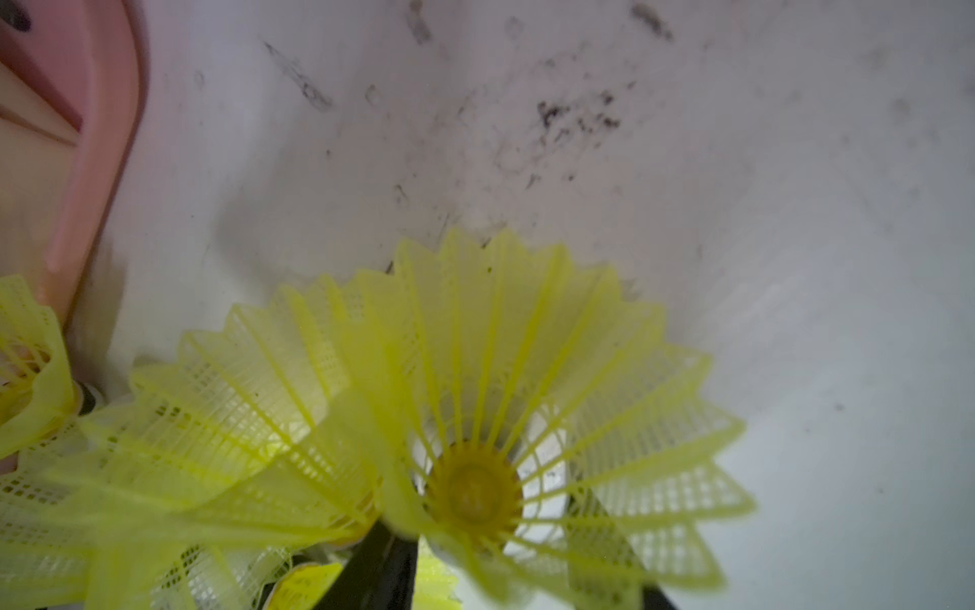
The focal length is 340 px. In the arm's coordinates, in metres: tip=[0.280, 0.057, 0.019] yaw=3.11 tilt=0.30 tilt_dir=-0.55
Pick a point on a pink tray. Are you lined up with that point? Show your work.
Pink tray: pixel (89, 74)
Going straight down, the gripper lands at: (497, 467)
Offset right in the picture ≈ -0.112 m
Offset up in the picture ≈ 0.104 m
Picture right, in the arm's axes = (cos(yaw), sin(yaw)) = (cos(3.11), sin(3.11)) = (-1.000, 0.032)
Picture up, in the arm's axes = (-sin(yaw), cos(yaw)) = (-0.032, -1.000)
Move = offset right × picture right + offset up × picture up = -0.112 × (-1.000, 0.032) + 0.104 × (-0.032, -1.000) = (0.109, -0.108) m
New position = tip + move = (0.280, 0.057) + (0.109, -0.108) = (0.389, -0.051) m
Distance to move = √(0.109² + (-0.108)²) = 0.153 m
Lined up (within 0.02 m)? 0.153 ≥ 0.02, so no
